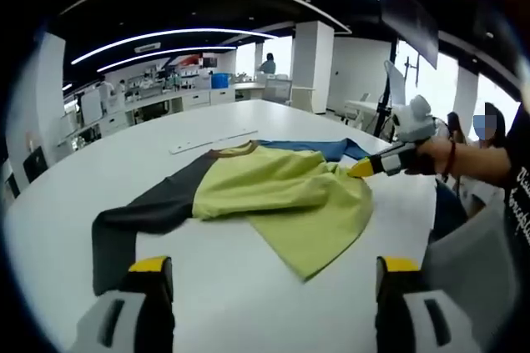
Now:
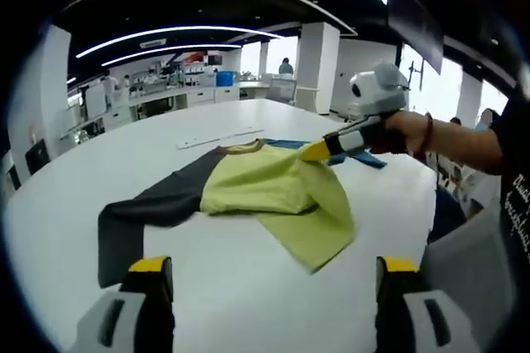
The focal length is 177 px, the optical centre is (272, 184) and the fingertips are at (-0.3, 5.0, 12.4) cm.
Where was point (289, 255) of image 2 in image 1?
[283, 262]
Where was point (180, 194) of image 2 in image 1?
[171, 202]
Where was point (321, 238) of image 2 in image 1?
[316, 242]
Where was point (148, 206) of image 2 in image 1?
[140, 214]
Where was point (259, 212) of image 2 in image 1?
[253, 216]
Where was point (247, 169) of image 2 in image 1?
[240, 172]
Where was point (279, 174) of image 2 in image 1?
[272, 176]
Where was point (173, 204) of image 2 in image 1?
[164, 211]
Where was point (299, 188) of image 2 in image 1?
[294, 189]
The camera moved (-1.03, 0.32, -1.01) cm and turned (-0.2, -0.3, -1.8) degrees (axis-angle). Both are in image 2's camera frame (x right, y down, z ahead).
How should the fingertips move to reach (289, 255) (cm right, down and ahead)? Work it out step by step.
In image 1: (283, 262)
Lens distortion: small
With the camera's turn undone = (283, 262) rotated by (0.2, 0.3, 1.8) degrees = (281, 262)
Shift in x = 281 - 289 = -8 px, too small to triangulate
Depth: about 21.5 cm
Right of the camera: about 2.3 cm
Down from the camera: about 9.1 cm
From the fingertips = (right, down, depth) - fingertips = (2.3, 9.1, 21.5) - (-0.3, 5.0, 12.4) = (2.6, 4.1, 9.1) cm
Would the fingertips close on that exact spot? no
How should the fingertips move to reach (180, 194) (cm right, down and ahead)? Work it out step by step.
In image 1: (171, 202)
Lens distortion: too large to triangulate
Depth: about 27.9 cm
Right of the camera: about -16.0 cm
Down from the camera: about 1.7 cm
From the fingertips = (right, down, depth) - fingertips = (-16.0, 1.7, 27.9) - (-0.3, 5.0, 12.4) = (-15.7, -3.3, 15.5) cm
Would the fingertips close on that exact spot? no
